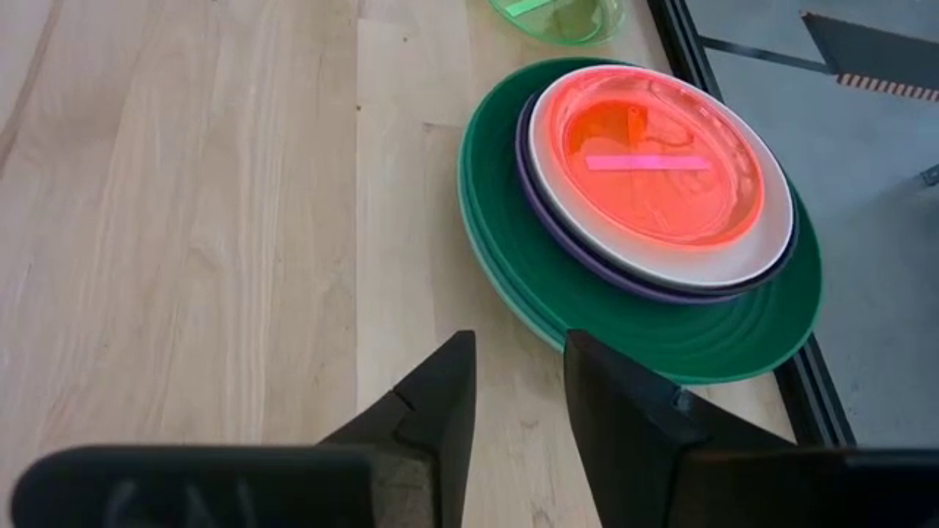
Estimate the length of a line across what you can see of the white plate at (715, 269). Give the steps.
True span ~ 18.2 cm
Edges: (537, 101), (781, 253)
Apparent span = sqrt((781 - 537)**2 + (253 - 101)**2) = 287 px
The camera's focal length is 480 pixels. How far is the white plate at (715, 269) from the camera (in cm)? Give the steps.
Distance from the camera = focal length * true span / apparent span = 480 * 18.2 / 287 = 30.4 cm
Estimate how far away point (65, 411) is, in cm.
22.4
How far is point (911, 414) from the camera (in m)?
1.54
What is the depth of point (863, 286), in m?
1.74
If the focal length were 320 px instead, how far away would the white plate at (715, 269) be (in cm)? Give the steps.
Distance from the camera = focal length * true span / apparent span = 320 * 18.2 / 287 = 20.3 cm
